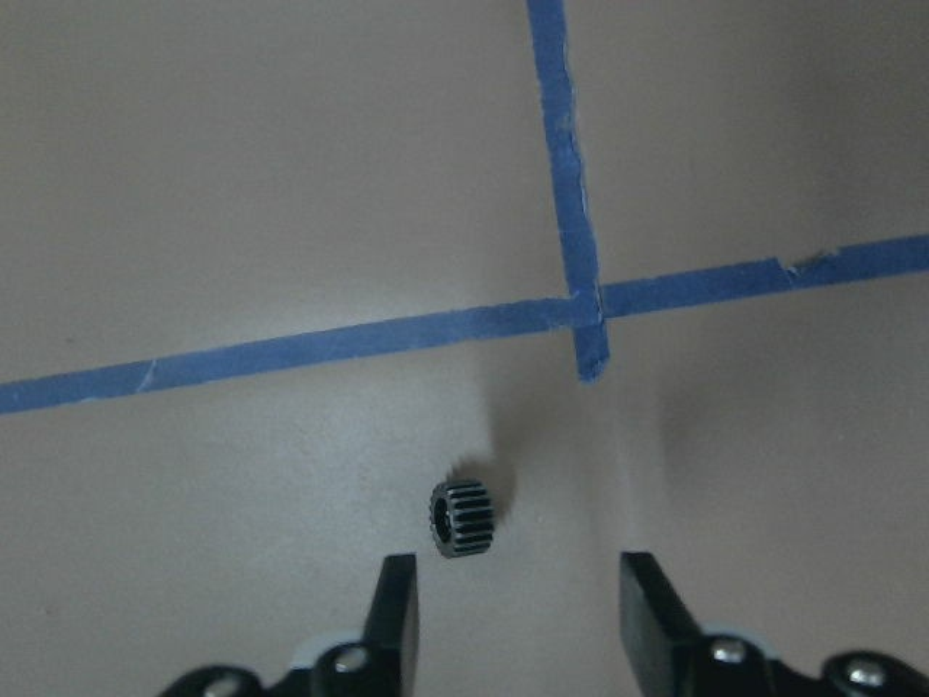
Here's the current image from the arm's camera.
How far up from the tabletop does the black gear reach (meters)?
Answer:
0.017 metres
